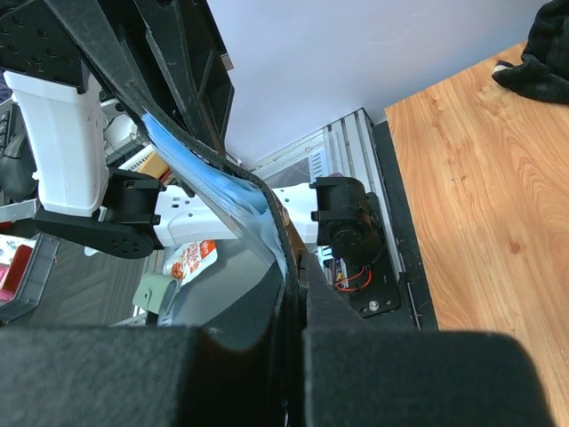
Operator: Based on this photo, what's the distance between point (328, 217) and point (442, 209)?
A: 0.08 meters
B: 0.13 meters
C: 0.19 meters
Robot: C: 0.19 meters
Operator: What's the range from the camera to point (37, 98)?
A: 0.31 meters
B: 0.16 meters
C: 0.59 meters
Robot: A: 0.31 meters
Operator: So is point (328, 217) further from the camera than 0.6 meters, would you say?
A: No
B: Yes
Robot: A: No
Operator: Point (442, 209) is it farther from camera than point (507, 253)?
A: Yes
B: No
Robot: A: Yes
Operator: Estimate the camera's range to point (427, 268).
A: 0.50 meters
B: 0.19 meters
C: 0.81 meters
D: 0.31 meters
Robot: A: 0.50 meters
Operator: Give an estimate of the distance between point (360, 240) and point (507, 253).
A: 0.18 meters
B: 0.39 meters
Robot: A: 0.18 meters
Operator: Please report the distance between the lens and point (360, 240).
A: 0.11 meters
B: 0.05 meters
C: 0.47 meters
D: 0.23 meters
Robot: C: 0.47 meters
